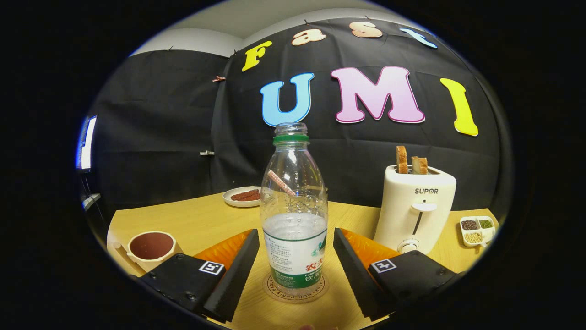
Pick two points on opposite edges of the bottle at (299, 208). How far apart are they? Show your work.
True size: about 5.6 cm
Endpoints: (260, 210), (327, 207)
Size in pixels = sqrt((327 - 260)^2 + (210 - 207)^2) = 67 px
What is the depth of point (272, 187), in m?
0.116
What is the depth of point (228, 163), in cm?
98.3
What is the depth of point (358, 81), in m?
0.453
